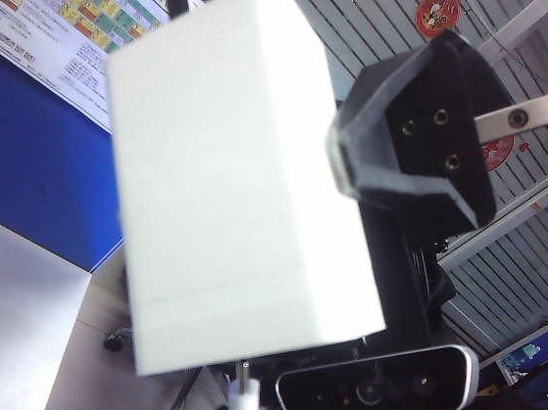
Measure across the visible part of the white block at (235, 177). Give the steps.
Physical span: about 4.0 cm
Edge pixels: (121, 197), (326, 162)
Apparent span = sqrt((326 - 121)^2 + (197 - 162)^2) = 208 px
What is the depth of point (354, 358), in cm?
17.3
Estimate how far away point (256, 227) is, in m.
0.074
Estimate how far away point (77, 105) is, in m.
0.591
